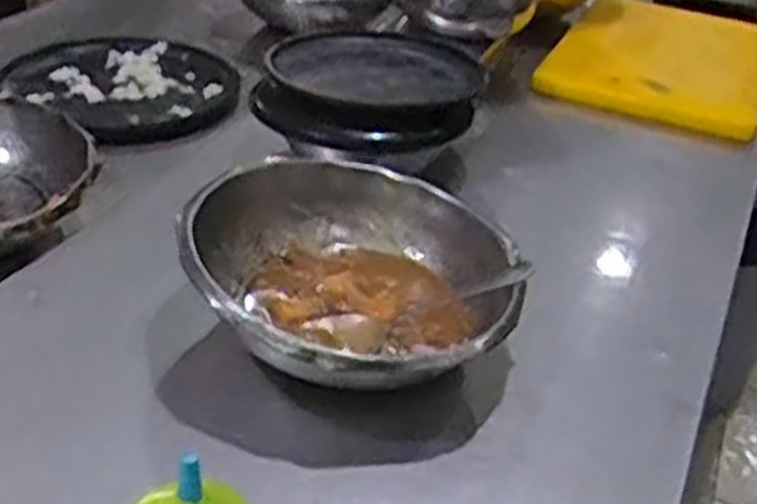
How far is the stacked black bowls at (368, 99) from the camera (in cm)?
116.5
